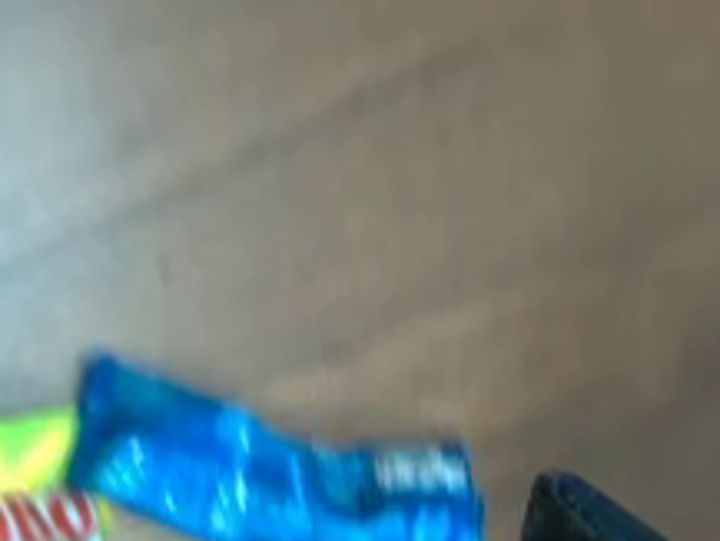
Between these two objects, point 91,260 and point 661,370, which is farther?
point 661,370

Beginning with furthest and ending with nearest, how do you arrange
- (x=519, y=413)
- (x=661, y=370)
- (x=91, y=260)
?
(x=661, y=370) > (x=519, y=413) > (x=91, y=260)

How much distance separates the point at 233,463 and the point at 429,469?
0.296 ft

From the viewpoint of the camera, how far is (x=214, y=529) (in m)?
0.429

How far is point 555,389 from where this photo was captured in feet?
1.781

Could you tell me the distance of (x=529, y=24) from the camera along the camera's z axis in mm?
555

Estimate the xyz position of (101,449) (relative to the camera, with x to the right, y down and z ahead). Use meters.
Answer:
(-0.100, 0.070, 0.415)

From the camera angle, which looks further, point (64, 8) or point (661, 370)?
point (661, 370)

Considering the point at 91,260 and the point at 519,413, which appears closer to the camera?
the point at 91,260

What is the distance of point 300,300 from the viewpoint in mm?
486

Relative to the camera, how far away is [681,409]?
0.575m

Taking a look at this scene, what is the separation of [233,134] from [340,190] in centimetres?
5.6

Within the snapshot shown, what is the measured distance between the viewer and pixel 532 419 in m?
0.536

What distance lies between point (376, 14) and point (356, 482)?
0.214 metres

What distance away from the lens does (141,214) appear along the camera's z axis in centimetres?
45.4

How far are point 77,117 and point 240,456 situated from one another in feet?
0.507

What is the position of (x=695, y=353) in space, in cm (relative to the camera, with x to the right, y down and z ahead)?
(15.7, 3.8, 58.2)

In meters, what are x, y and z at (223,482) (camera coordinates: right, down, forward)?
(-0.054, 0.082, 0.428)

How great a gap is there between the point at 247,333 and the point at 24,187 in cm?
11.5

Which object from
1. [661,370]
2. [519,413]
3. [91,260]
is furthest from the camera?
[661,370]

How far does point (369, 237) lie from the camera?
1.654 feet

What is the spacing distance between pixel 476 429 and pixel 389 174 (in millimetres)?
121

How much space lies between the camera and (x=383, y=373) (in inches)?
19.76
